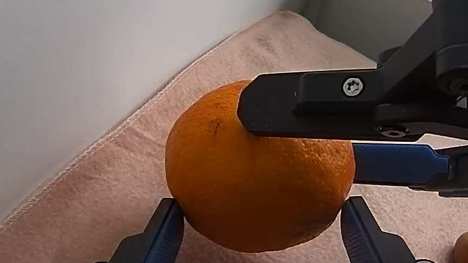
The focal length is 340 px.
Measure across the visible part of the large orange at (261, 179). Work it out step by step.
Real span ≈ 6.6 cm
Opposite edges: (173, 127), (331, 221)
Apparent span = sqrt((331 - 173)^2 + (221 - 127)^2) = 184 px
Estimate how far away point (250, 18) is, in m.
0.300
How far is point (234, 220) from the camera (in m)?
0.110
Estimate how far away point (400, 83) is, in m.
0.072
